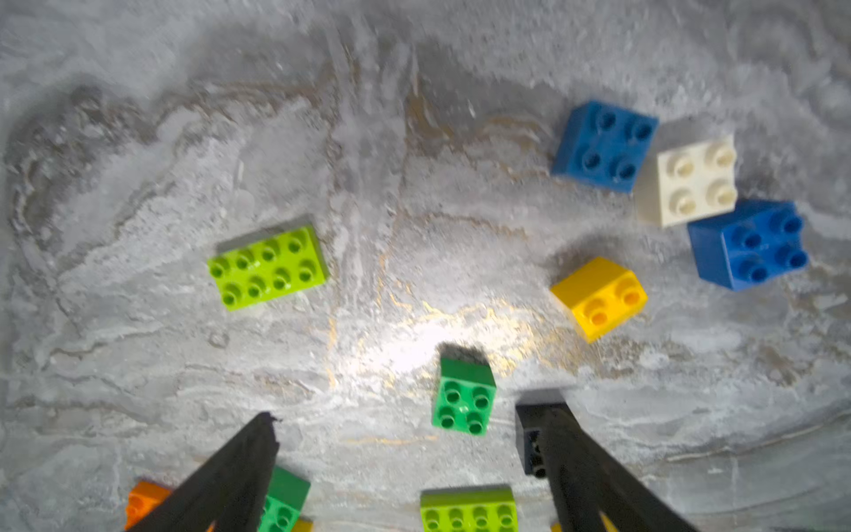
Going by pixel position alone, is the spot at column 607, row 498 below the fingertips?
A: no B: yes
B
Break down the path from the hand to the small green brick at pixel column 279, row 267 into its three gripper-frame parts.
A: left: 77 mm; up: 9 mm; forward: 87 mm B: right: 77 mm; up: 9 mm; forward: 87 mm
A
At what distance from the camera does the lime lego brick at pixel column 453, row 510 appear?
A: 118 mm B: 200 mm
B
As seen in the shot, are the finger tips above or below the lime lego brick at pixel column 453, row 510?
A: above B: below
A
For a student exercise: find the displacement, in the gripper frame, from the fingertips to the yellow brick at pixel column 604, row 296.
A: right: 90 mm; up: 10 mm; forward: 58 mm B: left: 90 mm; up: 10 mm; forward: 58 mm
A
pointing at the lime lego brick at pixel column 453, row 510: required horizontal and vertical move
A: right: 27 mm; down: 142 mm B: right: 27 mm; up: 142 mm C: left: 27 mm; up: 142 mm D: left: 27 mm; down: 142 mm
A
